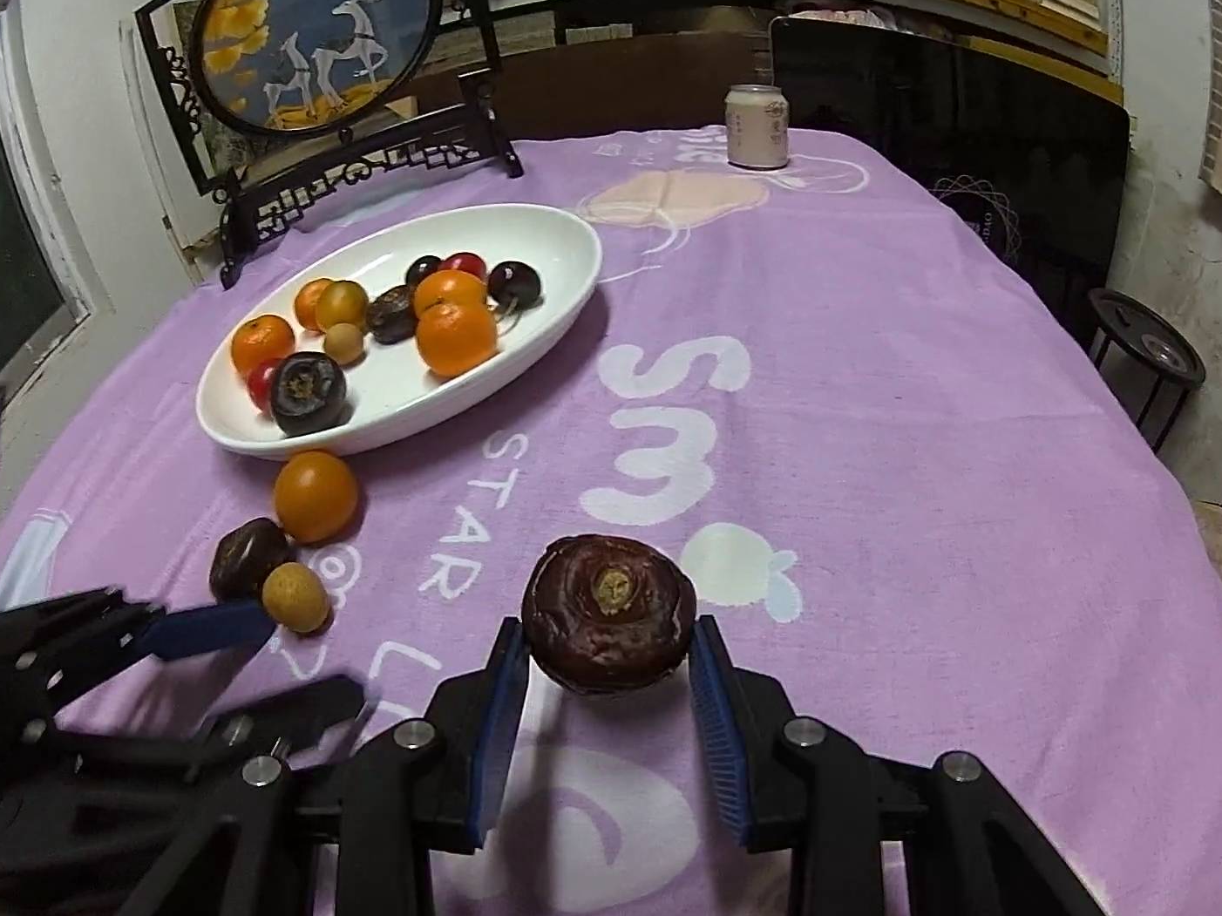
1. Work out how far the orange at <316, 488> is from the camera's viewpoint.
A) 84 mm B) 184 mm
B
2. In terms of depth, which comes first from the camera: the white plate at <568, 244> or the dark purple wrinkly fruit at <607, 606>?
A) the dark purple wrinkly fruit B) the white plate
A
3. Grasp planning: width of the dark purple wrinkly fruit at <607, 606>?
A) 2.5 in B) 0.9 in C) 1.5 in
C
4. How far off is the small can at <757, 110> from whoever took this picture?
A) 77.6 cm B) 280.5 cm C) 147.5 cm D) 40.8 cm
D
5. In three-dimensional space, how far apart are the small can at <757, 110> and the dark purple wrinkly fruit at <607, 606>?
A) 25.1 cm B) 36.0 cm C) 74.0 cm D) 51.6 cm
D
